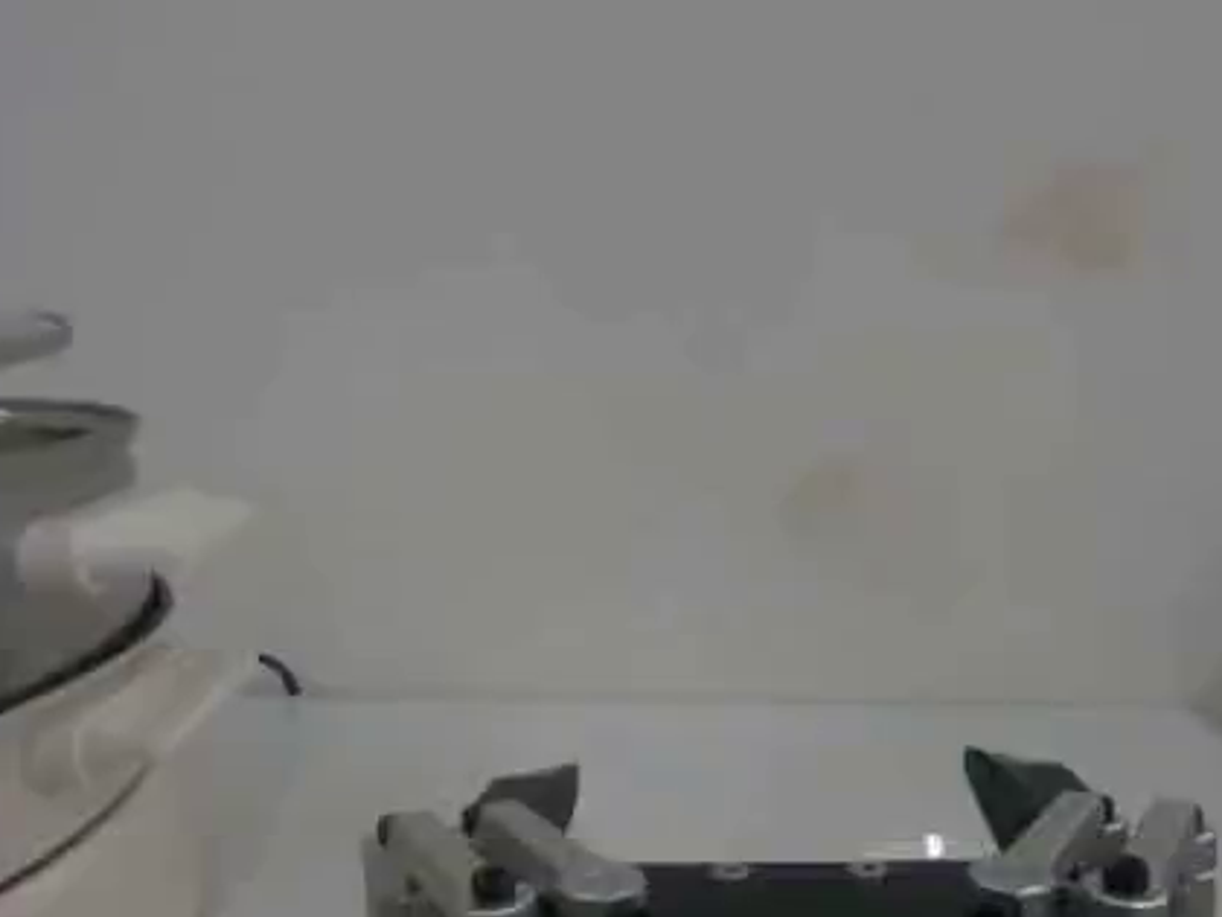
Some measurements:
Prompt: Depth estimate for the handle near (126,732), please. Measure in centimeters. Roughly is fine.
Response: 30 cm

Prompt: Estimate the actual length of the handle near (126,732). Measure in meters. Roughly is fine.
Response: 0.08 m

